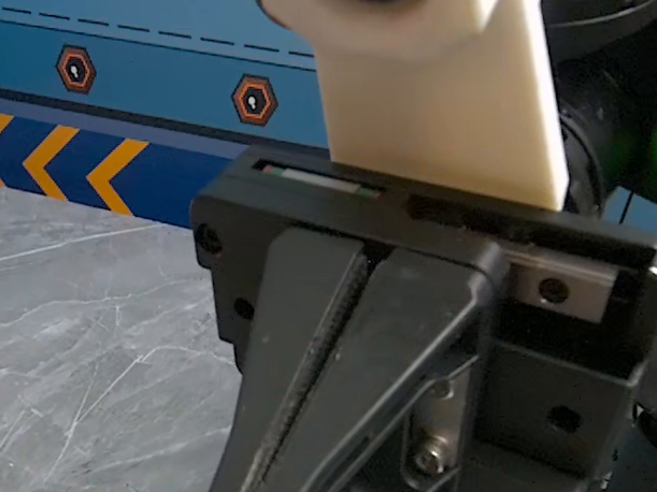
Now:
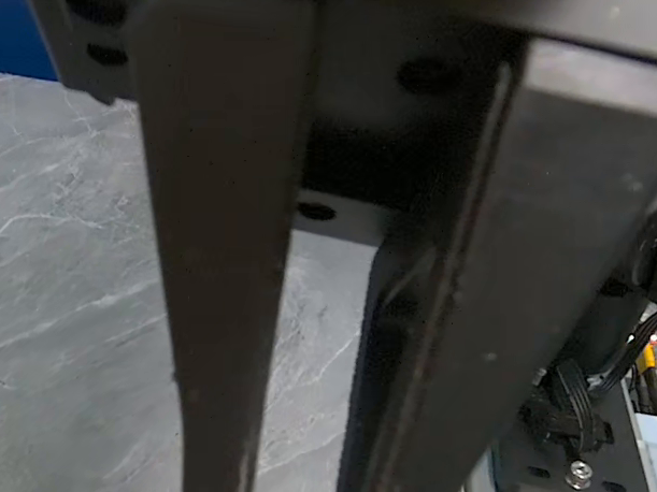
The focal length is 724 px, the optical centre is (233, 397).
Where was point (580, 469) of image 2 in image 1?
out of view
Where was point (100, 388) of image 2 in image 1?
out of view
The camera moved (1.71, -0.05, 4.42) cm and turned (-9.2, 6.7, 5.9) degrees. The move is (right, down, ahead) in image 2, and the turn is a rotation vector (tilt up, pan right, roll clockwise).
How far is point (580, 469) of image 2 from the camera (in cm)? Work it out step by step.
Same point in image 1: out of view, so can't triangulate
Depth by eye: about 34.8 cm
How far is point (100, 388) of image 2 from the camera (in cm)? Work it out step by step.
Same point in image 1: out of view, so can't triangulate
Depth by eye: about 37.3 cm
